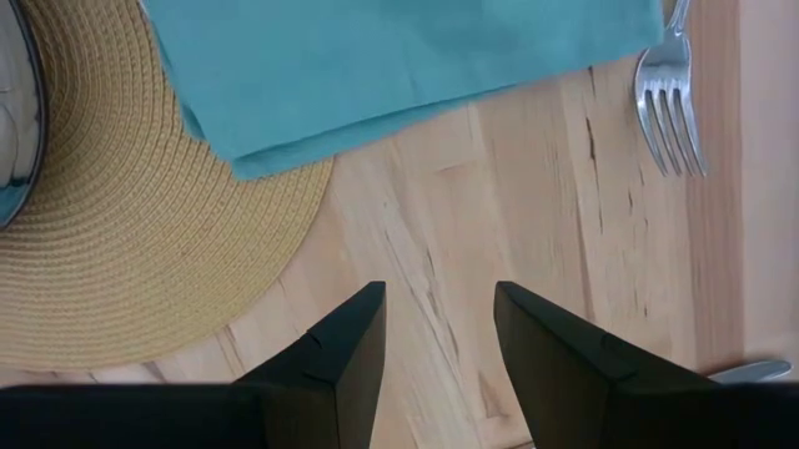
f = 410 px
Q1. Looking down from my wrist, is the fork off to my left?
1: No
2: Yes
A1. 1

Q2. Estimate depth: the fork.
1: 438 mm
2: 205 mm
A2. 2

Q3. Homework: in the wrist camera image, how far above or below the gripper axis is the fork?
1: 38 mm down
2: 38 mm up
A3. 2

